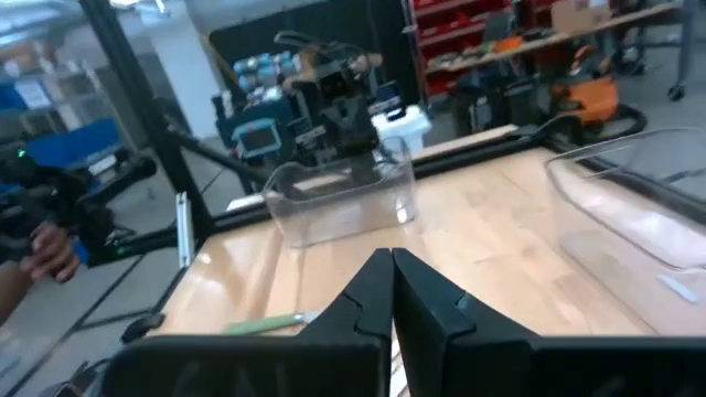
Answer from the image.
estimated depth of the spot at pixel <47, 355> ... 209.9 centimeters
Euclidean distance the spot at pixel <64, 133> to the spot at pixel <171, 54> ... 165.0 centimeters
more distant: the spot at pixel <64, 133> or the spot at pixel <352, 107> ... the spot at pixel <64, 133>
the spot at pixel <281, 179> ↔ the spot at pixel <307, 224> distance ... 11.2 centimeters
